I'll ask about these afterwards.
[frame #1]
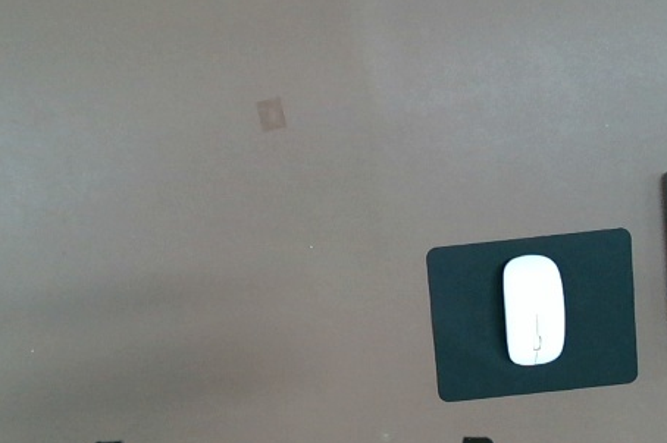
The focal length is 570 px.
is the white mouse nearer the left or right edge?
Right
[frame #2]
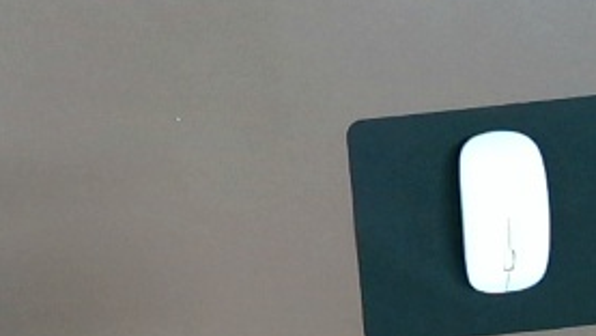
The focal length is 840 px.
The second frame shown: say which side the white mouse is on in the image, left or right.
Right
